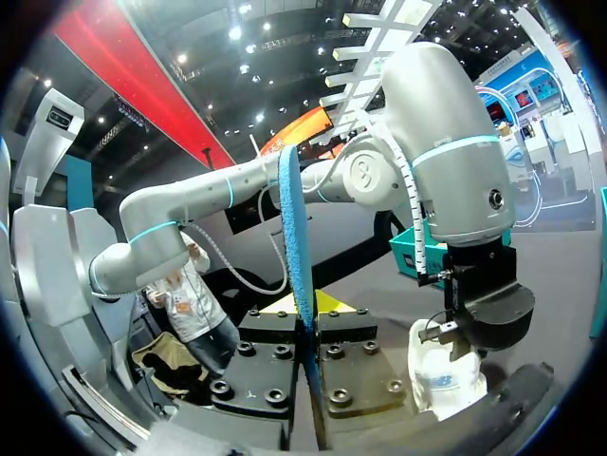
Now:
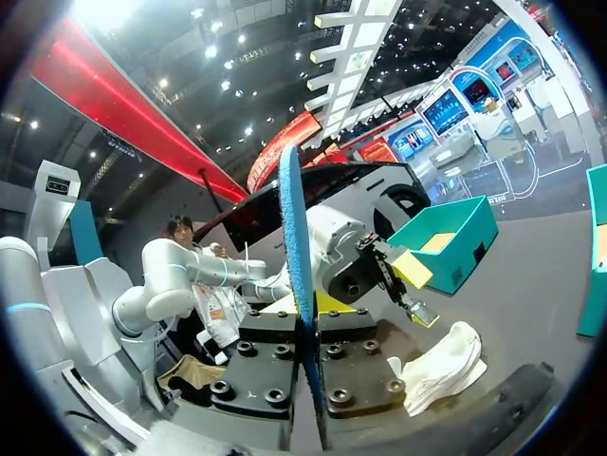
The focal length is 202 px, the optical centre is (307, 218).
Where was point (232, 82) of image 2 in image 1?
[251, 67]
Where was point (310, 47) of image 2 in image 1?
[334, 44]
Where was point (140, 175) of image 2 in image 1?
[145, 147]
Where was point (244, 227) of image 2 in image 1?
[240, 212]
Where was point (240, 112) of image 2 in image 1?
[254, 98]
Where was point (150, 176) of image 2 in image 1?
[155, 148]
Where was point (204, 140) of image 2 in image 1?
[214, 120]
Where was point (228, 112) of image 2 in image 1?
[242, 96]
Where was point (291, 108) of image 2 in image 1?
[305, 102]
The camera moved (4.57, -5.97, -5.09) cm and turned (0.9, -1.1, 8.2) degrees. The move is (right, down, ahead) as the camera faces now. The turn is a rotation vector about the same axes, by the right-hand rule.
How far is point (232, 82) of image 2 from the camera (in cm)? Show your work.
Match in image 1: (251, 67)
Lens distortion: too large to triangulate
Depth by eye ≈ 454.4 cm
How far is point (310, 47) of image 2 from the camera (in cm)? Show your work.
Match in image 1: (334, 44)
Lens distortion: too large to triangulate
Depth by eye ≈ 453.6 cm
